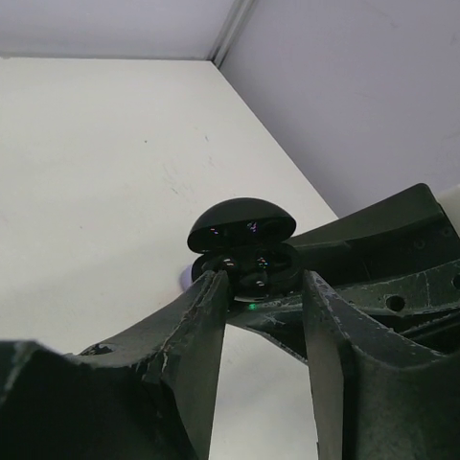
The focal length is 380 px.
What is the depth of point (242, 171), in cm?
66.3
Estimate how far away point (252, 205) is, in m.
0.16
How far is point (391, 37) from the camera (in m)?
0.62
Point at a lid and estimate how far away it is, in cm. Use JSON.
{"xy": [236, 222], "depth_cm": 15.8}
